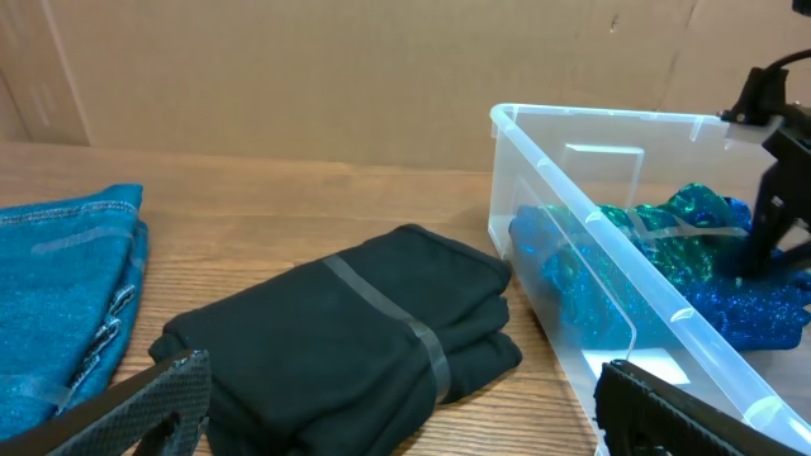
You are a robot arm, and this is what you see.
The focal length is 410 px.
how far away is the jeans @ (63,279) from the camera in this shot
Answer in a sentence.

That's 11.3 inches.

I need to line up with the jeans @ (63,279). How far sideways? Tell me briefly.

Maybe 9.5 inches left.

